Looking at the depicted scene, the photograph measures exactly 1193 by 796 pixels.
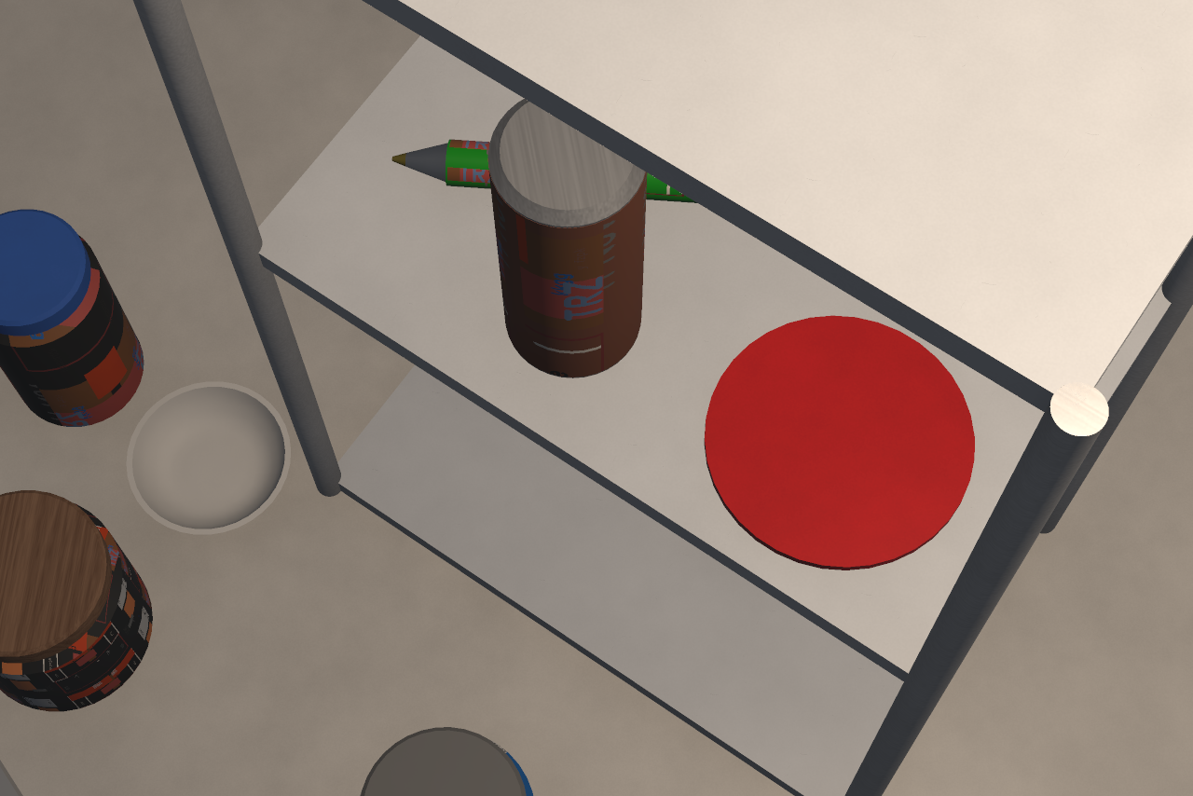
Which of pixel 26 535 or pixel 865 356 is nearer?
pixel 865 356

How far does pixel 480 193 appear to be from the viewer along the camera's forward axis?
0.82 meters

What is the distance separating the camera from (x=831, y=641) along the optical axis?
1.02m

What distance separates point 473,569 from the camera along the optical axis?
40.92 inches

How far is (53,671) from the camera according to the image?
958mm

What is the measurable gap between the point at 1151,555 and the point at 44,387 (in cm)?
56.8

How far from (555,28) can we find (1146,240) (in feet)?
0.54

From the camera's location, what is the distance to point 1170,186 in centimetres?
52.7

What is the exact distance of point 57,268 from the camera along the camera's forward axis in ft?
3.20

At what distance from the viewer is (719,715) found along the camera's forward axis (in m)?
1.01

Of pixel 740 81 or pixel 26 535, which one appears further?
pixel 26 535

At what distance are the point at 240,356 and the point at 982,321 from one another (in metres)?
0.65

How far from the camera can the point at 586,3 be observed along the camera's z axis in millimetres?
549

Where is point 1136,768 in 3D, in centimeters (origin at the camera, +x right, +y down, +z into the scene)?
(26.6, 18.2, 101.1)

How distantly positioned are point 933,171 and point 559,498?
1.794 ft

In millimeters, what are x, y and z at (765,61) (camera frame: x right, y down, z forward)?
(45, -89, 542)

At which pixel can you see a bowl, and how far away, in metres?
(208, 458), 1.072 metres

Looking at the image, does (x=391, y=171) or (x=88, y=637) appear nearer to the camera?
(x=391, y=171)

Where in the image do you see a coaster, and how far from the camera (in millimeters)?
[839,443], 778 millimeters
